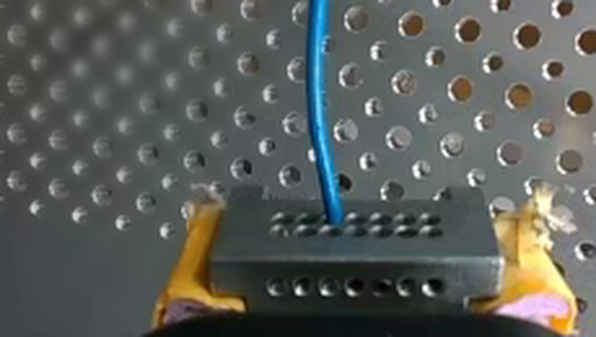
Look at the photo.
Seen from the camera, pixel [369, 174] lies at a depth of 28.3 centimetres.
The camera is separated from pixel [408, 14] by 27.0 centimetres.
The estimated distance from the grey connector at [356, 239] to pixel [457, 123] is 16.2 centimetres.
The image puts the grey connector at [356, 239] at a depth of 11.6 centimetres.
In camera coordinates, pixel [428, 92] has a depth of 27.1 centimetres.
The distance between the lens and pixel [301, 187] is 29.3 centimetres.
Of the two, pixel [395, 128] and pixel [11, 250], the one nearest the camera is pixel [395, 128].
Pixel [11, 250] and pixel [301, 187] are 13.6 centimetres apart.
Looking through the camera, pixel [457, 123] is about 27.0 centimetres away.
